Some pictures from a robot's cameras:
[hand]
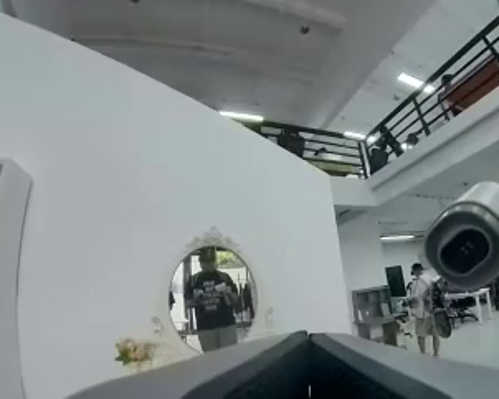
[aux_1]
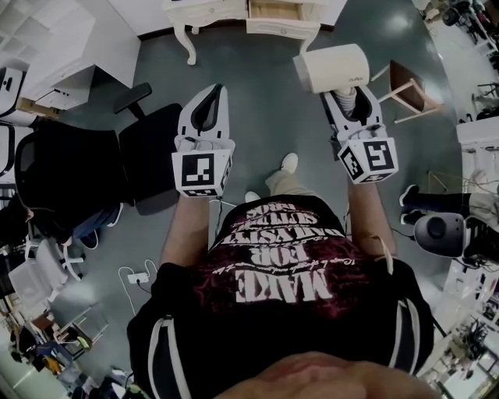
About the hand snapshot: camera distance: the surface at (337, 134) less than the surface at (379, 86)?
yes
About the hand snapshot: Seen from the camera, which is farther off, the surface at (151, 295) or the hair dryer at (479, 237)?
the surface at (151, 295)
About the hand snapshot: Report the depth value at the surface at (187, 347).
1.13 metres
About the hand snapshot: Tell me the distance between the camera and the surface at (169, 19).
4.15 metres
